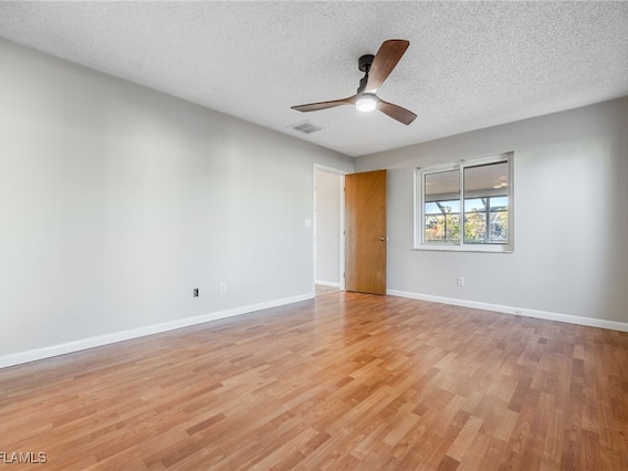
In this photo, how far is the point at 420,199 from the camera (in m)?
4.83

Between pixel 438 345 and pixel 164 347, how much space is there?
99.1 inches

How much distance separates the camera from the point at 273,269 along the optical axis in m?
4.28

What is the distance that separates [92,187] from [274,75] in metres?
1.94

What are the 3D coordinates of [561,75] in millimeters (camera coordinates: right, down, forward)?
(2268, -1464, 2642)

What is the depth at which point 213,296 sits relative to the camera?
3.63 metres

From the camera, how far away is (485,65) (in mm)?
2526

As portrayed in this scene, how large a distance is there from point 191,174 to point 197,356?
1.97 metres

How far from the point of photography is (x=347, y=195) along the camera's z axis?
18.3 ft

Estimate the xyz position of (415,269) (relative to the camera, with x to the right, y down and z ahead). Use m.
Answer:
(1.65, 0.55, 4.77)

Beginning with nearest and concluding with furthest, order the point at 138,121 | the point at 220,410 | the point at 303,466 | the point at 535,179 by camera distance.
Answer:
the point at 303,466, the point at 220,410, the point at 138,121, the point at 535,179

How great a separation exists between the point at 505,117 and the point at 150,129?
4.15 metres

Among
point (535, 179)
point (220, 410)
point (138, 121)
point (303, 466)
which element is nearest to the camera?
point (303, 466)

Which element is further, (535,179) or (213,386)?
(535,179)

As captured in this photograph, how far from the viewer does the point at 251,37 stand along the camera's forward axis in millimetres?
2246

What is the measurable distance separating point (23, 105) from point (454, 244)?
5.01m

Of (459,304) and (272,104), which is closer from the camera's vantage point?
(272,104)

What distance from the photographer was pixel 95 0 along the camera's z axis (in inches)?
76.1

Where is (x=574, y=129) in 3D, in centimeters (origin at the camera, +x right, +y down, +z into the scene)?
(305, -124, 337)

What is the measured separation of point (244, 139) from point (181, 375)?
2.86m

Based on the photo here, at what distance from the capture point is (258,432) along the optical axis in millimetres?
1551

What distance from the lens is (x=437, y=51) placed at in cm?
235

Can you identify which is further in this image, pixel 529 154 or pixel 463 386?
pixel 529 154
